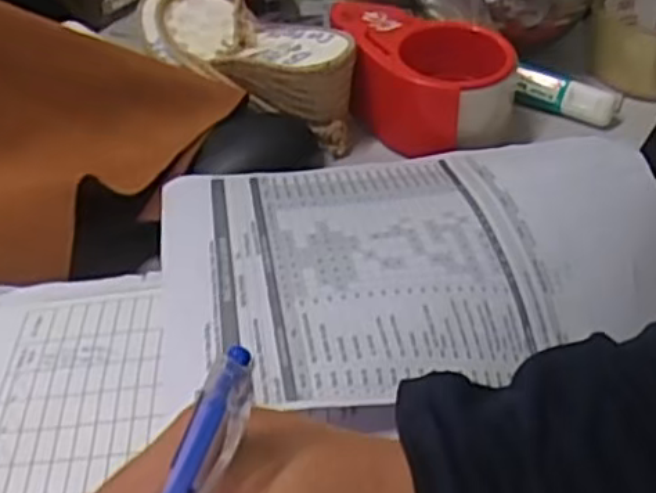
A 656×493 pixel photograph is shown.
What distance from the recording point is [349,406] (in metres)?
0.313

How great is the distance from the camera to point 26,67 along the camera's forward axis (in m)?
0.522

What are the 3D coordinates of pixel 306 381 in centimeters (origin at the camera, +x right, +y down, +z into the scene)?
(-0.7, 5.2, 32.0)

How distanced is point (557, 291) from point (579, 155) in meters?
0.143

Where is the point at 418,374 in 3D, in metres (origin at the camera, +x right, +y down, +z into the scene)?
(0.037, 0.052, 0.331)

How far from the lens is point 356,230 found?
1.349 ft

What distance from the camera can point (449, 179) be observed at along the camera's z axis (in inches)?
18.30

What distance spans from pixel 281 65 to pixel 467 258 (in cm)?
19.3

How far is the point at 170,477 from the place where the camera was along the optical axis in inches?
9.04

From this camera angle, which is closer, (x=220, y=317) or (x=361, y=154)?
(x=220, y=317)

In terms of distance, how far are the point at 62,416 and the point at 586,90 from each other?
378mm

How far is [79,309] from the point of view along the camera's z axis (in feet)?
1.261

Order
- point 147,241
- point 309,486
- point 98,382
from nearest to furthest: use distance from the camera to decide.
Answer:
point 309,486 < point 98,382 < point 147,241

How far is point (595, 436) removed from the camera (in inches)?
10.17

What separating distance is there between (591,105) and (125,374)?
349 mm

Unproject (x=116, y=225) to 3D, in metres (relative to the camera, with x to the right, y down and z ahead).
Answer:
(-0.113, -0.012, 0.462)

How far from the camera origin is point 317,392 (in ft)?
1.035

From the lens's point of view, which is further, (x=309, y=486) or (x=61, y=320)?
(x=61, y=320)

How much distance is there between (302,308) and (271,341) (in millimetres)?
26

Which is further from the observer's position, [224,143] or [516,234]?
[224,143]

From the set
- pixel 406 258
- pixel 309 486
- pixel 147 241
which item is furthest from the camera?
pixel 147 241

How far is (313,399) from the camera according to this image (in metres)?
0.312

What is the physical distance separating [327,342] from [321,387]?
26 mm
